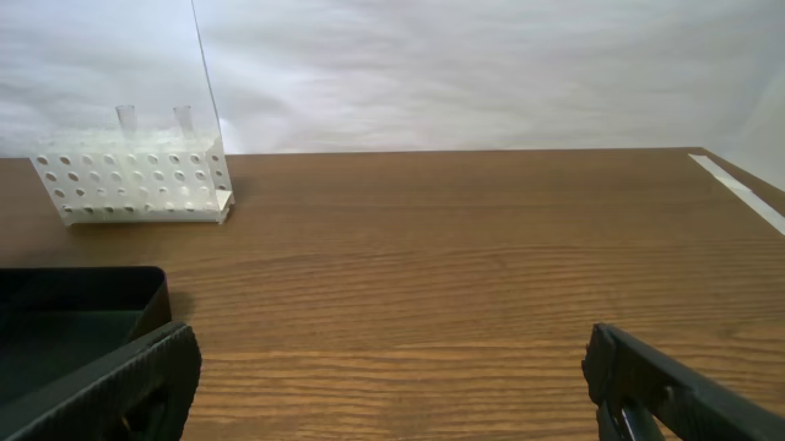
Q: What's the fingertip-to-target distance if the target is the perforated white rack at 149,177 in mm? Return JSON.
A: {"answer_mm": 438}
